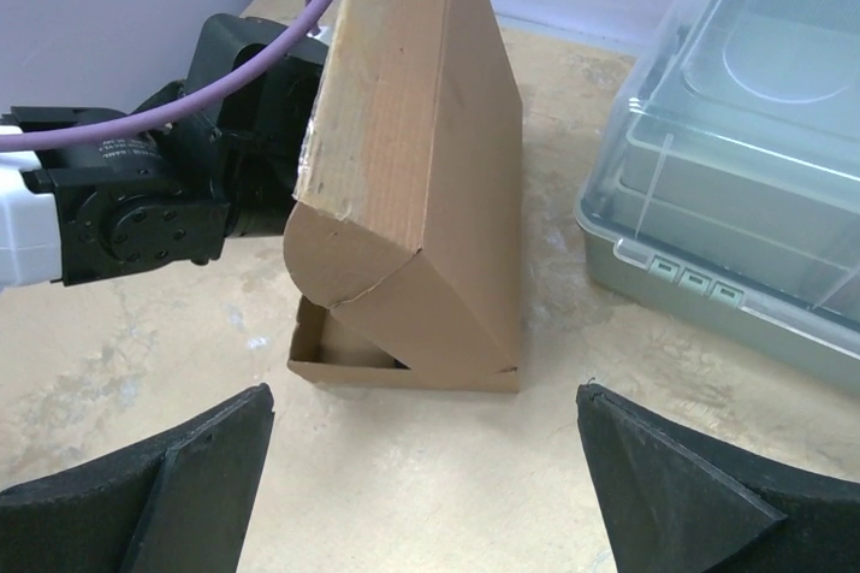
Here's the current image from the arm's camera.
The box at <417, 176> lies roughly twelve centimetres from the fingertips.
